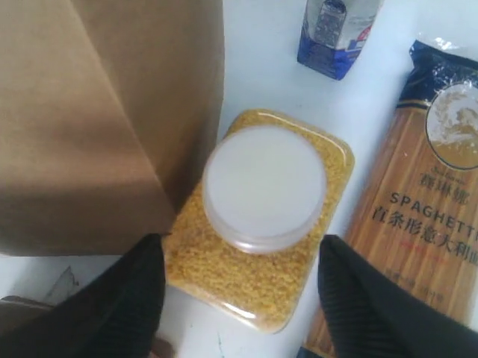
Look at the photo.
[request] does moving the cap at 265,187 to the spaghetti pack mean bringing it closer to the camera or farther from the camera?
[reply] farther
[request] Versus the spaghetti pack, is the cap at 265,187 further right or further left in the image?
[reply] left
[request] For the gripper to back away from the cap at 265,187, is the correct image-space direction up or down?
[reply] down
